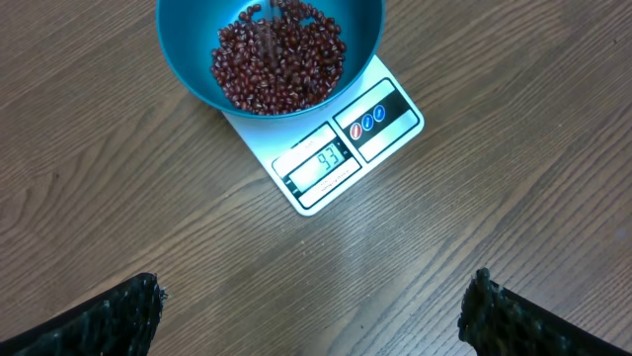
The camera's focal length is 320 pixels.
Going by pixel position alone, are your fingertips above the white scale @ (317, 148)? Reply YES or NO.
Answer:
NO
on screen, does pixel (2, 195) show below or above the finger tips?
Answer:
above
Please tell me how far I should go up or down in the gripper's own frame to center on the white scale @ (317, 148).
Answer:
1.4 inches down
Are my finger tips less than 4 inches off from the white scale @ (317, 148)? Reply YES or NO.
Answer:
NO
